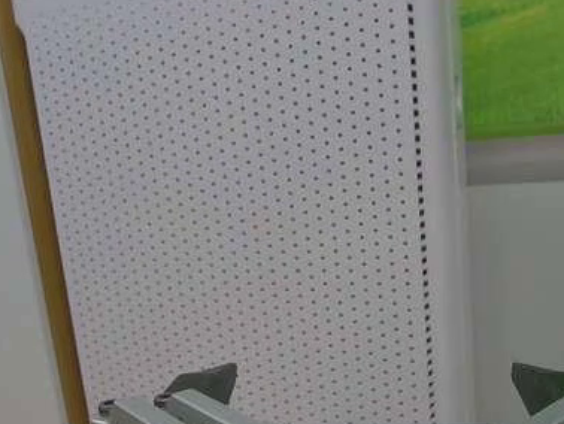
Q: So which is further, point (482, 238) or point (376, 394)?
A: Point (482, 238)
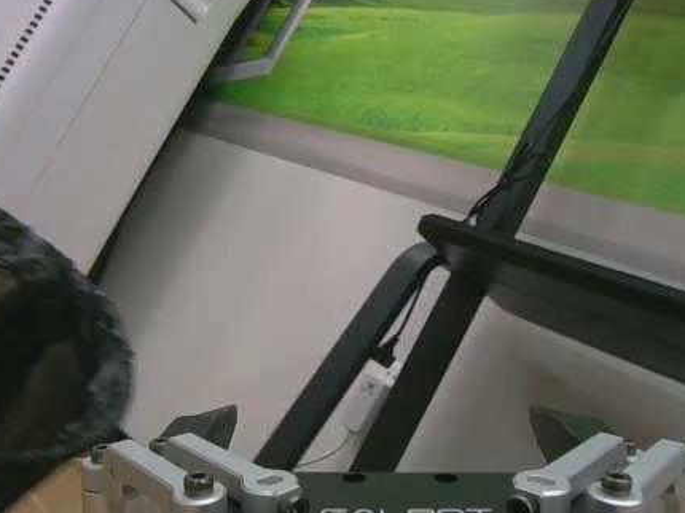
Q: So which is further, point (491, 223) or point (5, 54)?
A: Point (5, 54)
